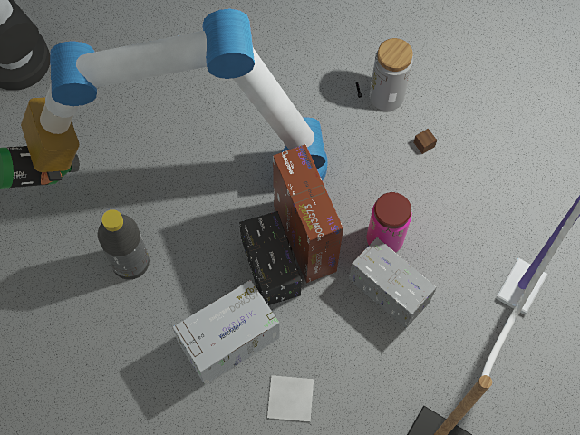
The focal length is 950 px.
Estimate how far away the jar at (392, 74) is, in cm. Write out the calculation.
True span ≈ 6.0 cm
Endpoints: (374, 70), (408, 78)
Apparent span = √((408 - 374)² + (78 - 70)²) = 35 px
Distance = focal length × true span / apparent span = 950 × 6.0 / 35 = 162.9 cm
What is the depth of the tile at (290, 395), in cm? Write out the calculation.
True span ≈ 6.7 cm
Endpoints: (288, 420), (292, 377)
Apparent span = √((292 - 288)² + (420 - 377)²) = 43 px
Distance = focal length × true span / apparent span = 950 × 6.7 / 43 = 148.0 cm
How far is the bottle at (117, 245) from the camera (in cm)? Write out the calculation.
True span ≈ 6.0 cm
Endpoints: (105, 252), (140, 235)
Apparent span = √((140 - 105)² + (252 - 235)²) = 39 px
Distance = focal length × true span / apparent span = 950 × 6.0 / 39 = 146.2 cm
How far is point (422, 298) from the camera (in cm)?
149.1
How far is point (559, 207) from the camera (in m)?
1.64
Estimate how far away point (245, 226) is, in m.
1.54
